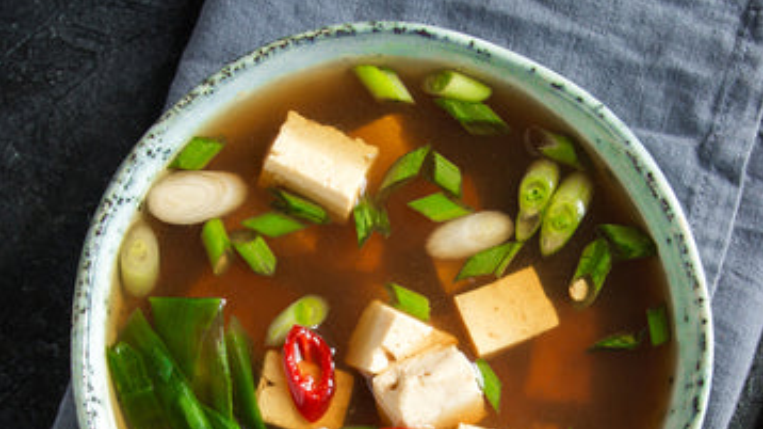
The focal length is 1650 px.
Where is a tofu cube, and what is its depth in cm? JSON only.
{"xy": [318, 163], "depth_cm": 38.2}
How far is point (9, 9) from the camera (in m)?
0.453
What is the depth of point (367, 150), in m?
0.385
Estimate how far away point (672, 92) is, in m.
0.429
